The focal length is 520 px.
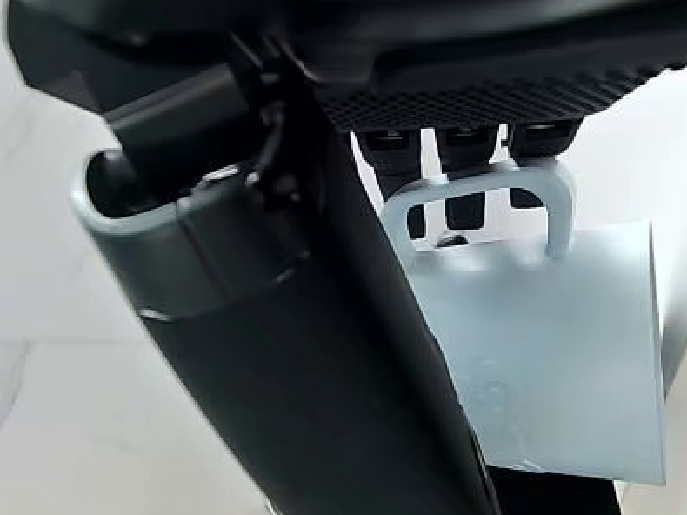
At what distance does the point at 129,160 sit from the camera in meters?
0.059

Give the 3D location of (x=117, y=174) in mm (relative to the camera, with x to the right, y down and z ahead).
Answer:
(-24, -9, 60)

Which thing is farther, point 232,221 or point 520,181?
point 520,181

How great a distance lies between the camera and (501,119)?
79 millimetres

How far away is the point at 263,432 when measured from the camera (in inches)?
2.70

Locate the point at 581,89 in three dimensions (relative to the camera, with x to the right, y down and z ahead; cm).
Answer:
(2.9, -2.1, 6.3)

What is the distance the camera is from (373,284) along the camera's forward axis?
0.066 m

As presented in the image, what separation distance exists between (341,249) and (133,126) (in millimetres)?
24

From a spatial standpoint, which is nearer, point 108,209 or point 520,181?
point 108,209

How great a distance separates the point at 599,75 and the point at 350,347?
0.139 feet

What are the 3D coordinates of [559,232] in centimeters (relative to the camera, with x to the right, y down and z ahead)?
(6.3, -0.8, 14.8)

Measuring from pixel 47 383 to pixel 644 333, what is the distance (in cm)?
43.9

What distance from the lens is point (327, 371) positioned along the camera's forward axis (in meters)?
0.065

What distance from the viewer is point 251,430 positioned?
0.069 meters

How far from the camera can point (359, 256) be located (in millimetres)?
63

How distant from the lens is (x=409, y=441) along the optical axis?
0.243 feet

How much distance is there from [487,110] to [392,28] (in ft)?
0.102

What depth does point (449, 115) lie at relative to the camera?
0.251ft

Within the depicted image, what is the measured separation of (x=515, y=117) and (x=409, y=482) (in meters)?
0.058

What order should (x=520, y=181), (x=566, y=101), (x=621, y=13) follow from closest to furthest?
(x=621, y=13) → (x=566, y=101) → (x=520, y=181)

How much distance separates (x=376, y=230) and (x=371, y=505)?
0.137 feet

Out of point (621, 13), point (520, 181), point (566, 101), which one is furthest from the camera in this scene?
point (520, 181)

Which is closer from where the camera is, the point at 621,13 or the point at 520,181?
the point at 621,13
